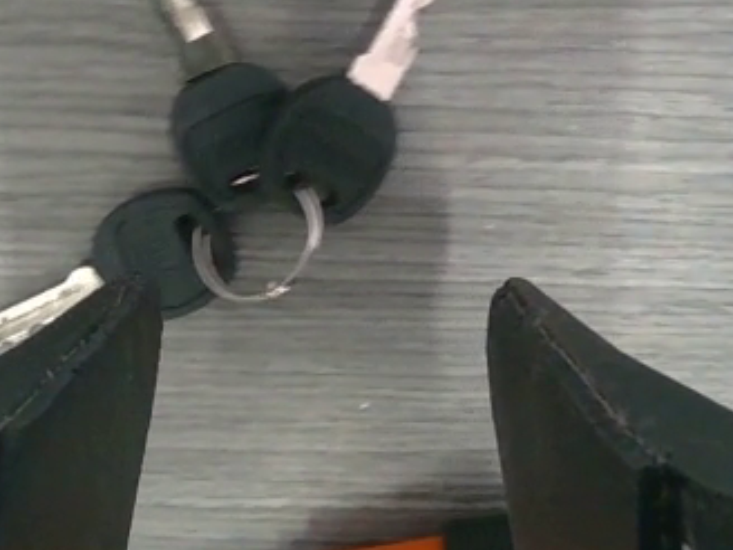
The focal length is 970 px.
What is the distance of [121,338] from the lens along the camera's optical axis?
123 millimetres

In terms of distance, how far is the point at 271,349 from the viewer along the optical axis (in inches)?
7.00

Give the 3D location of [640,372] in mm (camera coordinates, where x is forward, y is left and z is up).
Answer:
(105, -29, -10)

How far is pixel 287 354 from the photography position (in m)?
0.178

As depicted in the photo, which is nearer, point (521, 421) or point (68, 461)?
point (68, 461)

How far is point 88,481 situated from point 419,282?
0.081 meters

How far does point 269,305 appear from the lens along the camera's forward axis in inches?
6.89

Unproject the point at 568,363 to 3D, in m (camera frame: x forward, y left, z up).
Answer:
(0.107, -0.022, -0.009)

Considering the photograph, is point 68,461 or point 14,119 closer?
point 68,461

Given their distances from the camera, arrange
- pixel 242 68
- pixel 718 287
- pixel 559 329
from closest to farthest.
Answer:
1. pixel 559 329
2. pixel 242 68
3. pixel 718 287

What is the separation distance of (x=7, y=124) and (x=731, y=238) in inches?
5.08

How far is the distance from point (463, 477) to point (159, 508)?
0.058 metres

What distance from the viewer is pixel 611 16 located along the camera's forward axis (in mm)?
162

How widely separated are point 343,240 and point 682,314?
0.064 metres

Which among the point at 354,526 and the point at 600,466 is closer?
the point at 600,466

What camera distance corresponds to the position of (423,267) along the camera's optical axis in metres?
0.174

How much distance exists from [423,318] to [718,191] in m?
0.057

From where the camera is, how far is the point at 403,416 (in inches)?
7.23

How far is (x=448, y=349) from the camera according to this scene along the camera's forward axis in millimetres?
180

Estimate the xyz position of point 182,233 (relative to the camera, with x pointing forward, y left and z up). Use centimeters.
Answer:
(16.5, 3.2, 0.7)

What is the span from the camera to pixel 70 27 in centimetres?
15.7

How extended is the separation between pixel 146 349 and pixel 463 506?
0.259ft

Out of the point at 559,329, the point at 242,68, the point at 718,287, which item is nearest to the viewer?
the point at 559,329
